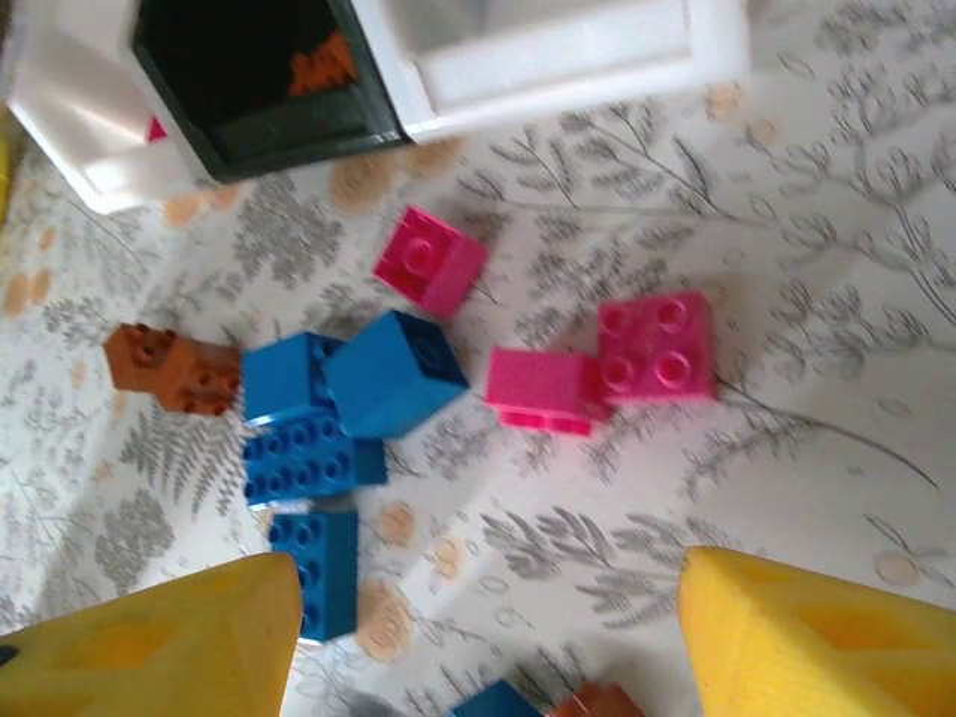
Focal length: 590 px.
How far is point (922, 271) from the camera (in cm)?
15.7
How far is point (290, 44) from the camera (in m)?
0.309
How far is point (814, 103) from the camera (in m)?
0.178
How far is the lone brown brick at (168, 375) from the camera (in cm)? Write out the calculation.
True size ≈ 3.5 cm
Endpoints: (161, 405), (180, 335)
Size in the image = √((180 − 161)² + (405 − 335)²) = 73 px
Distance = focal length × true size / size in the image = 590 × 3.5 / 73 = 28.3 cm
